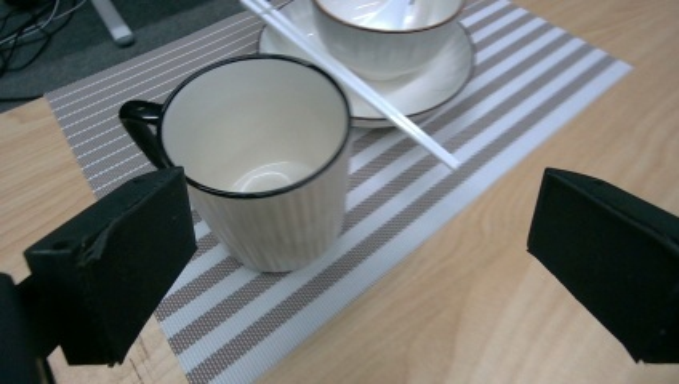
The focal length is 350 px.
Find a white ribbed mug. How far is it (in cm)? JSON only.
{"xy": [265, 199], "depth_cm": 13.7}
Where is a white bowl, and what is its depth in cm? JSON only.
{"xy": [385, 31], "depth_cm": 22.9}
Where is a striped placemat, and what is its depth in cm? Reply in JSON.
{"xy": [513, 88], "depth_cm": 31.0}
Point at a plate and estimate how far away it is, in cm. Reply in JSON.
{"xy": [433, 79], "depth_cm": 30.0}
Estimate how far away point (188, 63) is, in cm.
32.8
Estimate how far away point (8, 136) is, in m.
0.28
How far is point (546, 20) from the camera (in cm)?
36.7
